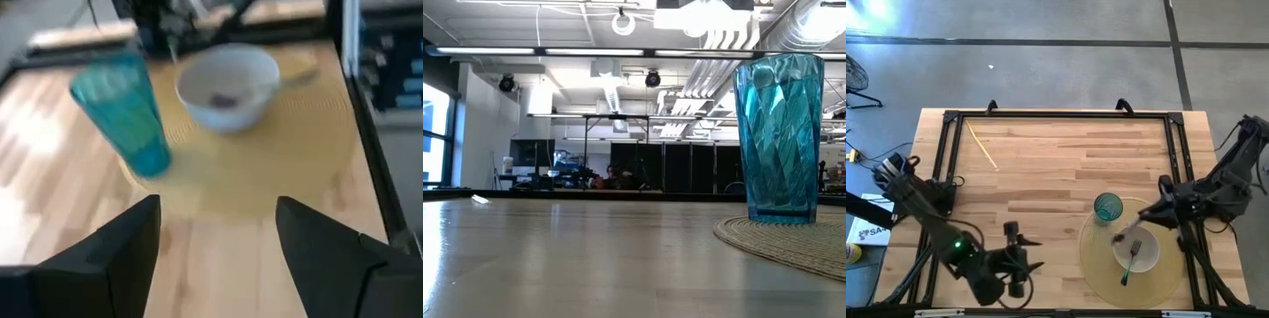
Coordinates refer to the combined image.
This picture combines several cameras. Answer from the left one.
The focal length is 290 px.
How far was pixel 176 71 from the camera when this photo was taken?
58.1 cm

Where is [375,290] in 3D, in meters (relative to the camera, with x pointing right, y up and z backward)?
(0.033, -0.027, -0.059)

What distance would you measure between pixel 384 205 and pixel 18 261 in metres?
0.48

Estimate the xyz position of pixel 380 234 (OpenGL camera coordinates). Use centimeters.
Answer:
(19.1, -8.5, -32.9)

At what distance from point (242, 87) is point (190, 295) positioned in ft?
1.05

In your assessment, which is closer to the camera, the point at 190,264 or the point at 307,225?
the point at 307,225

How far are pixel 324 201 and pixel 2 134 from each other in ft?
1.95

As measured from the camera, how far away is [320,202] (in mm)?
364

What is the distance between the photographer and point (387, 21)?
510 millimetres

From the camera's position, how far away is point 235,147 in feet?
1.44

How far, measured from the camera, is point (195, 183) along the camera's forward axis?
406 millimetres

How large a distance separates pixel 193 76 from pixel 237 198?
20.8cm

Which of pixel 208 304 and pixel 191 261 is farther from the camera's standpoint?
pixel 191 261

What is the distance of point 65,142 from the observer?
0.50m

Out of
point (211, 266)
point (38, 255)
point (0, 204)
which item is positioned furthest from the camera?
point (0, 204)

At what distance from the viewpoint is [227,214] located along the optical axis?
370 millimetres

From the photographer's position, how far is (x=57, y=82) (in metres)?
0.63

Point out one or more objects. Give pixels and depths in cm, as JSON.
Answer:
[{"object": "tumbler", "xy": [125, 115], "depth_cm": 31.1}]
